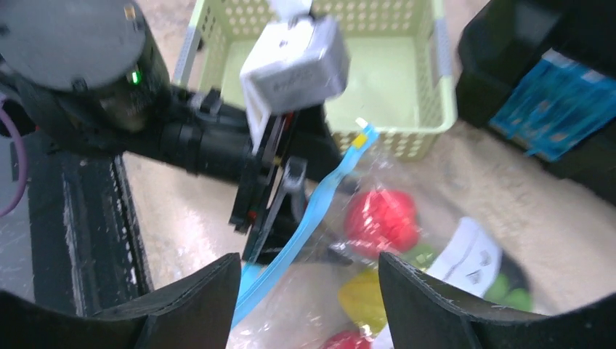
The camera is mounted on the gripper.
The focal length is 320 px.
Is the spot at pixel <277, 121> in front of the spot at pixel <595, 294>, as seen from the camera?
Options: No | Yes
Yes
Compute the depth of the spot at pixel <546, 187> in camera coordinates.
Options: 628 mm | 344 mm | 1148 mm
344 mm
How far is the spot at pixel <452, 202> from me, looking through this camera?
Options: 739 mm | 349 mm | 165 mm
349 mm
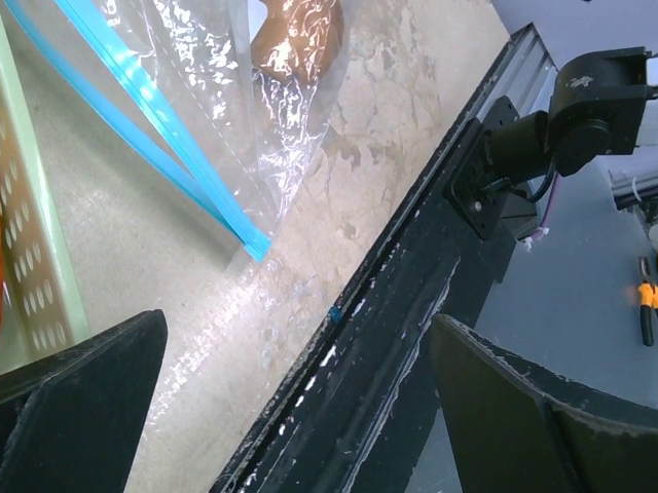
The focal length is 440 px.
Is the spot at pixel <300, 216> in front of the spot at pixel <32, 103>, as seen from the camera?
Options: No | Yes
No
Compute the depth of the spot at pixel <349, 472> in camera coordinates.
Options: 288 mm | 183 mm
288 mm
How far is the spot at pixel <555, 324> from me, looking through this camera?
Options: 272 mm | 501 mm
501 mm
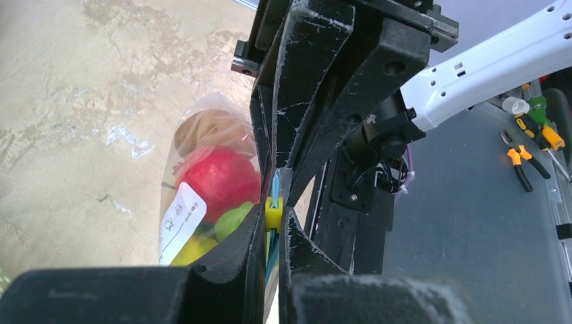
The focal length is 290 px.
Is the spot at pixel <536, 32> in front of the spot at pixel <369, 153>, as seen from the camera?
Options: No | Yes
Yes
Compute the depth of the spot at pixel <392, 136> in camera coordinates.
Options: 258 mm | 376 mm
376 mm
How far is the spot at pixel <432, 174> from me, looking through this camera?
Options: 534 mm | 856 mm
534 mm
